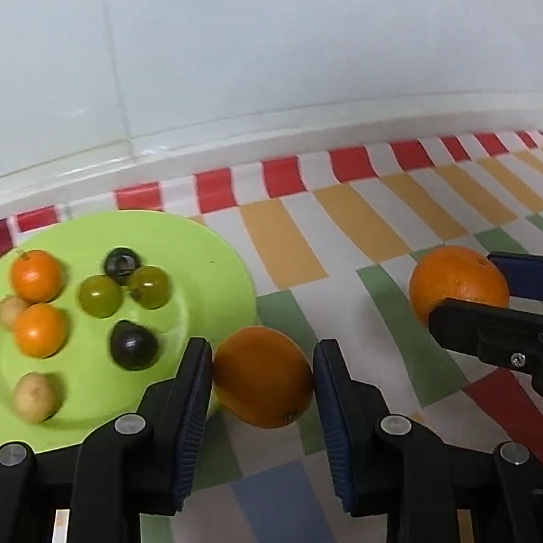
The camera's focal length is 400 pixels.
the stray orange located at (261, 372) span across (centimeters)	3.3
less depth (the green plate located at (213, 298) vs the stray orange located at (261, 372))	stray orange
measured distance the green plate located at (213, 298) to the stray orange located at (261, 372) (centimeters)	14.0
